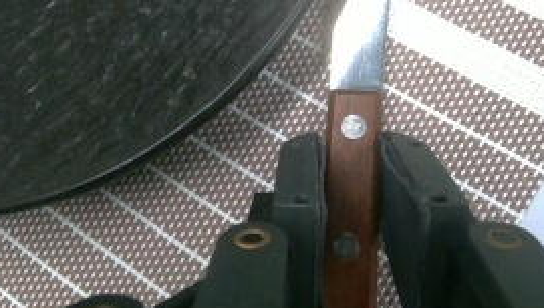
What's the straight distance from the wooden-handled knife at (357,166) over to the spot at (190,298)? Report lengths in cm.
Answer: 4.3 cm
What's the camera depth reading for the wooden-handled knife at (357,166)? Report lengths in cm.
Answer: 9.3 cm
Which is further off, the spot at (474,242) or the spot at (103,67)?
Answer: the spot at (103,67)
